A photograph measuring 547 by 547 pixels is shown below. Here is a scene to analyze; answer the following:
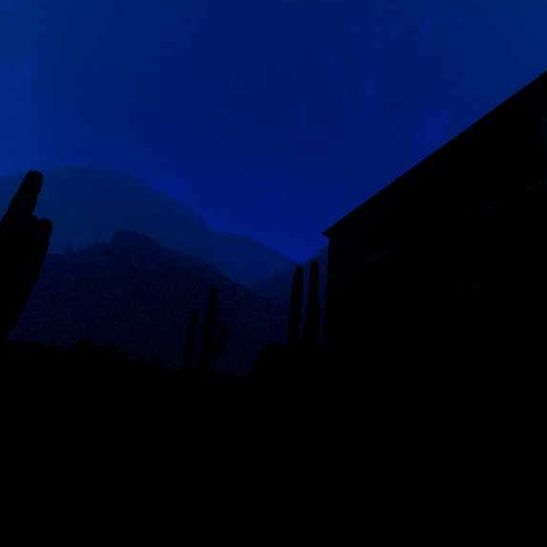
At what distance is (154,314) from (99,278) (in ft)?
27.2

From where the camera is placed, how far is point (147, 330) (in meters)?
27.8

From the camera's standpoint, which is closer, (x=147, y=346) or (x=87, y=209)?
(x=147, y=346)

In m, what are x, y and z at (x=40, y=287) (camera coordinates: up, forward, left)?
(-1.41, 31.60, 23.79)

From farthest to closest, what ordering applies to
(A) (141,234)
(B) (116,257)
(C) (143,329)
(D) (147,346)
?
1. (A) (141,234)
2. (B) (116,257)
3. (C) (143,329)
4. (D) (147,346)

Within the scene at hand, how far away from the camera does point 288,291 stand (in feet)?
165

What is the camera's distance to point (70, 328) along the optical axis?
86.4ft

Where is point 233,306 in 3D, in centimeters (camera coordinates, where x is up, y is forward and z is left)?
(-368, 3417, 453)

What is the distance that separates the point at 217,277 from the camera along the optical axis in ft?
126

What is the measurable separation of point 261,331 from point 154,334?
1120 cm

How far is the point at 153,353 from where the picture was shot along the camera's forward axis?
24.5 meters

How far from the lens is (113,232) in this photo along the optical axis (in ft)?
228

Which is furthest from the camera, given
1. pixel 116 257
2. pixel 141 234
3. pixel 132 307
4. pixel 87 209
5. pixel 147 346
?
pixel 87 209

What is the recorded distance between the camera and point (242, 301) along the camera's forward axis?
35.9 m

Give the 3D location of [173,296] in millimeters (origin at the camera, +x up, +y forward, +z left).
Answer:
(-2440, 32039, 10484)

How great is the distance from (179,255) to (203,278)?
1726cm

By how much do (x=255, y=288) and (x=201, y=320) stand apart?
2813 centimetres

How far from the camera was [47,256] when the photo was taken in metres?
37.5

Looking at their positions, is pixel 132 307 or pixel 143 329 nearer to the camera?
pixel 143 329

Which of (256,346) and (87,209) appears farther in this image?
(87,209)

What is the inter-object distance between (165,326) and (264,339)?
10.2 meters

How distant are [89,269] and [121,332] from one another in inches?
452

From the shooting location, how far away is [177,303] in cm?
3144
